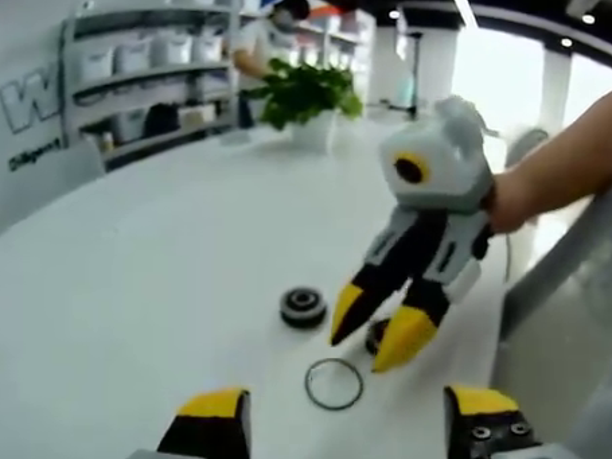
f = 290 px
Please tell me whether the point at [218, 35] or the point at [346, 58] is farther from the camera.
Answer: The point at [346, 58]
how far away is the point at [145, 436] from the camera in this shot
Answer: 149 mm
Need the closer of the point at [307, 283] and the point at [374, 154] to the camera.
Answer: The point at [307, 283]
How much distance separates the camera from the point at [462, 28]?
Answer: 3574 mm
